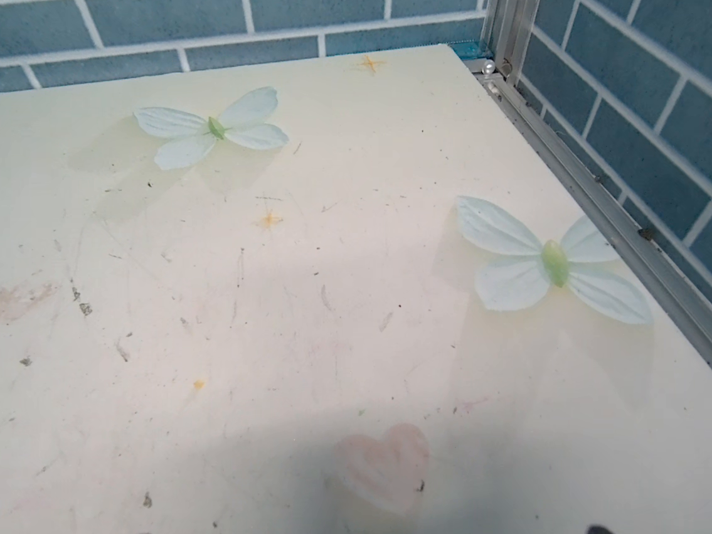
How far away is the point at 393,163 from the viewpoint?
315 millimetres

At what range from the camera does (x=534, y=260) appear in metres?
0.26

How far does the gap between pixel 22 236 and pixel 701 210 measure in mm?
426

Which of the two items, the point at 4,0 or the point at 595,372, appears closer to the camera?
the point at 595,372

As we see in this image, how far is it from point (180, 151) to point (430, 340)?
23.0 centimetres

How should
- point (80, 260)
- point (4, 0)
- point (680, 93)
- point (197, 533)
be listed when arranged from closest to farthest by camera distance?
point (197, 533) < point (80, 260) < point (680, 93) < point (4, 0)

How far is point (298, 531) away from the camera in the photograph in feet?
0.52

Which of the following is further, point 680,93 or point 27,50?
point 27,50

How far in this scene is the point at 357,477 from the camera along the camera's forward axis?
0.17 m

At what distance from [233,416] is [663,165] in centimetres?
31.5

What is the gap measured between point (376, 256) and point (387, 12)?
0.28 metres

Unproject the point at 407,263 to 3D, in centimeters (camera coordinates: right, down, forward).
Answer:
(3.0, -0.1, 24.9)

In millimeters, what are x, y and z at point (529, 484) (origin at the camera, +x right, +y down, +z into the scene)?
(73, 86, 172)

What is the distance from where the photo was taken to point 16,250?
253mm

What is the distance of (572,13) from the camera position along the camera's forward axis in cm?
36.0

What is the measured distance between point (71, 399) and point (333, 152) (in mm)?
222

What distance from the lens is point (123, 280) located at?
238 mm

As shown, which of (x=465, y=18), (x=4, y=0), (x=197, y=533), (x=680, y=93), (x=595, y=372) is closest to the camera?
(x=197, y=533)

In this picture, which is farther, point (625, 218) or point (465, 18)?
point (465, 18)

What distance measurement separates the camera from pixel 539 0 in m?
0.39

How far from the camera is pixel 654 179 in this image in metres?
0.30

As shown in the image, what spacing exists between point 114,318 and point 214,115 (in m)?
0.20

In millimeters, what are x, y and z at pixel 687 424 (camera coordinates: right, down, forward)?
(154, 69, 194)
